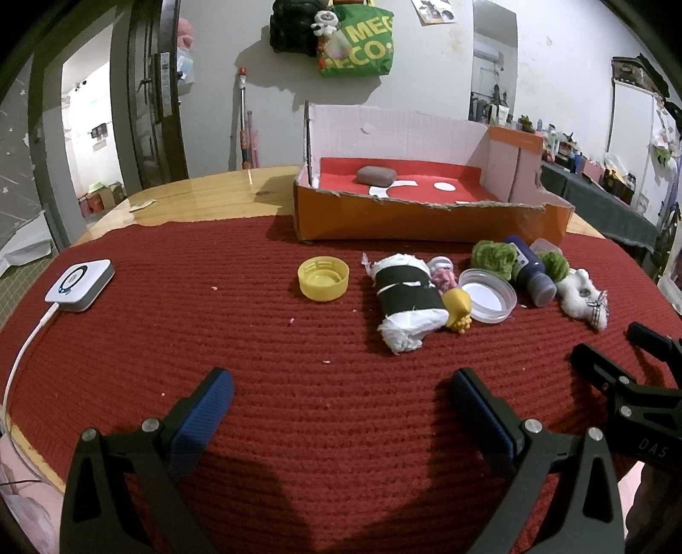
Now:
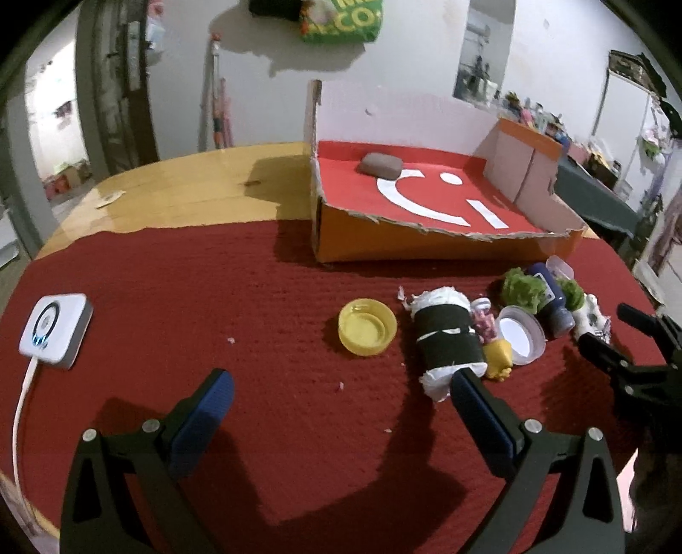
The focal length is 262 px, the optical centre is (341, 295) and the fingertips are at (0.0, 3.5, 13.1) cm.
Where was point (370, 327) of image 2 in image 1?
[328, 278]
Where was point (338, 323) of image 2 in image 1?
[298, 271]
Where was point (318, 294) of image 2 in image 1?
[294, 260]
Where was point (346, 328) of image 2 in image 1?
[306, 278]
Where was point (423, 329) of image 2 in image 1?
[382, 285]
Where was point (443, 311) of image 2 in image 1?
[403, 271]
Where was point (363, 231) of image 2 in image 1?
[332, 208]
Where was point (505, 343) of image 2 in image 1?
[461, 291]
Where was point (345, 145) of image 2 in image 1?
[344, 161]
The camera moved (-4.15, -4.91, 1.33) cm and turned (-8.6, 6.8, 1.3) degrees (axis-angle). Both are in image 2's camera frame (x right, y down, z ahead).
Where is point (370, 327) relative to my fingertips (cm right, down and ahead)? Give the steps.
Match in image 1: (328, 278)
Lens distortion: small
Corrected for the turn = (328, 278) rotated by (8.6, -6.8, -1.3) degrees = (295, 238)
Disparity in y = 238 - 327 = -89 px
Pixels from centre = 238 - 295 = -57 px
Depth = (focal length * move down - pixels from centre * move ahead) / disparity = (262 * (-4.91) - (-57) * 1.33) / (-89) = (-1286.42 - (-75.81)) / (-89) = -1210.61 / (-89) = 13.6 cm
Right of the camera = (x - centre x) * depth / focal length = (370 - 341) * 13.6 / 262 = 1.5 cm
Down from the camera = (y - centre y) * depth / focal length = (327 - 295) * 13.6 / 262 = 1.7 cm
Offset = (right, down, depth) - fingertips = (1.5, 1.7, 13.6) - (0.0, 3.5, 13.1) = (1.5, -1.8, 0.5) cm
Between the fingers? maybe
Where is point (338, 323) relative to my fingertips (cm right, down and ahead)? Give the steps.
Match in image 1: (298, 271)
Lens distortion: small
Corrected for the turn = (298, 271) rotated by (8.6, -6.8, -1.3) degrees = (263, 231)
Disparity in y = 231 - 323 = -92 px
Pixels from centre = 231 - 295 = -64 px
Depth = (focal length * move down - pixels from centre * move ahead) / disparity = (262 * (-4.91) - (-64) * 1.33) / (-92) = (-1286.42 - (-85.12)) / (-92) = -1201.3 / (-92) = 13.1 cm
Right of the camera = (x - centre x) * depth / focal length = (338 - 341) * 13.1 / 262 = -0.1 cm
Down from the camera = (y - centre y) * depth / focal length = (323 - 295) * 13.1 / 262 = 1.4 cm
Offset = (right, down, depth) - fingertips = (-0.1, 1.4, 13.1) - (0.0, 3.5, 13.1) = (-0.1, -2.1, 0.0) cm
Between the fingers? no
